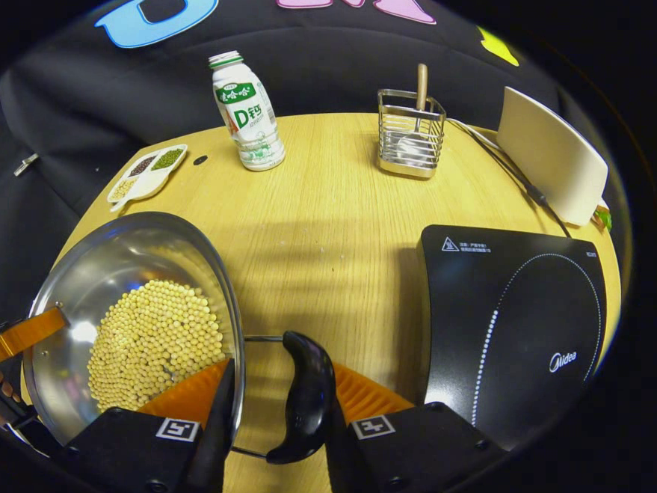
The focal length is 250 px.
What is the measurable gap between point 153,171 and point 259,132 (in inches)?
9.19

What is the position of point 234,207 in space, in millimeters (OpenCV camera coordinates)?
(-113, -56, 276)

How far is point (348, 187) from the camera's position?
28.3cm

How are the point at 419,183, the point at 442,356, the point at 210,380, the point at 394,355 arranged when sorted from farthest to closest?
1. the point at 419,183
2. the point at 394,355
3. the point at 442,356
4. the point at 210,380

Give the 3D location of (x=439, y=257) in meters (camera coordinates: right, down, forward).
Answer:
(0.081, 0.008, 0.160)

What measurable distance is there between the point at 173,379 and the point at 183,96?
2.179 ft

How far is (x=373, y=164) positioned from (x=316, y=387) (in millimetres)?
306

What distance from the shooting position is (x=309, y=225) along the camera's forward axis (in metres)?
0.250

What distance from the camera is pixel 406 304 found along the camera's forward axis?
0.628 ft

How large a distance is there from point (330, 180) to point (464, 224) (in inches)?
6.79

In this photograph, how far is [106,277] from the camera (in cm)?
16.3

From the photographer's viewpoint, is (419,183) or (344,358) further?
(419,183)

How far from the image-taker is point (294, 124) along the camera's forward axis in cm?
41.3

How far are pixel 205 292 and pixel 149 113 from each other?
0.605 metres

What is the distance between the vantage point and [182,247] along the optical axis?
161 millimetres

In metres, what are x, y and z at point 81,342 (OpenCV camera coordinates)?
(-0.247, 0.114, 0.127)

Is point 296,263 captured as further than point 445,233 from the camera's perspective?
Yes

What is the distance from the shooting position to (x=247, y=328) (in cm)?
18.2

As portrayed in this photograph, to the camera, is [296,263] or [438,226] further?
[296,263]

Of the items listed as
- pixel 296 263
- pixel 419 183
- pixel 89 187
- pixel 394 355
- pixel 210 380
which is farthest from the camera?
pixel 89 187

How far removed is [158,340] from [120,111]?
0.664 metres

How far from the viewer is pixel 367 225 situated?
0.246 metres

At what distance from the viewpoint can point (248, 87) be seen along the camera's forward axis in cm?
21.4
